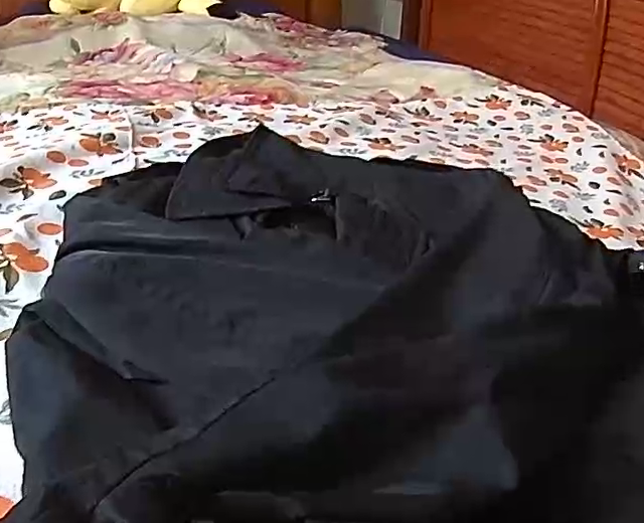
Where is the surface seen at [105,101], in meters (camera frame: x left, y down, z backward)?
(0.289, -0.235, -0.826)

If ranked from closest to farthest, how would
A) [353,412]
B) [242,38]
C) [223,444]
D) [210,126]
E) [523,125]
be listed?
[223,444] < [353,412] < [210,126] < [523,125] < [242,38]

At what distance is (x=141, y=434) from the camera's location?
233 mm

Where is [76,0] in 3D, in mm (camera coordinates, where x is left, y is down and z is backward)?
(575, -703, -1435)

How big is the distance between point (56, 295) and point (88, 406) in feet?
0.32

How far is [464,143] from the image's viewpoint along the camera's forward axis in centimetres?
82.1

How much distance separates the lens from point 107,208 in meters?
0.43

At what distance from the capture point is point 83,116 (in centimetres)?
75.1

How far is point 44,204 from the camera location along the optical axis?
1.585 ft

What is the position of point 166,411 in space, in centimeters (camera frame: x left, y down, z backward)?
(6.6, 6.4, -25.6)

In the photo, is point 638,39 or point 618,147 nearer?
point 618,147

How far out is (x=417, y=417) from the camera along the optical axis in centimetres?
21.8

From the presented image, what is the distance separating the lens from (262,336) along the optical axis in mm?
314

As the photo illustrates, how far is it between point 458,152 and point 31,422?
65.2cm

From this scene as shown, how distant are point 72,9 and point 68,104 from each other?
2.737ft

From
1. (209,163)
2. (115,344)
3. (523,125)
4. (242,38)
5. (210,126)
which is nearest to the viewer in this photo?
(115,344)

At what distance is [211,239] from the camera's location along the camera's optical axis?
0.39 meters

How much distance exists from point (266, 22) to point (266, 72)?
52.9 cm

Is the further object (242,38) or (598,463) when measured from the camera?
(242,38)

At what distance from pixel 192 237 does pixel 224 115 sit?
452 mm

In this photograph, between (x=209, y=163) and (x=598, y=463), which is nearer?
(x=598, y=463)

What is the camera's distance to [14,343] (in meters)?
0.28

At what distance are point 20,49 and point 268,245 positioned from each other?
1.13 metres
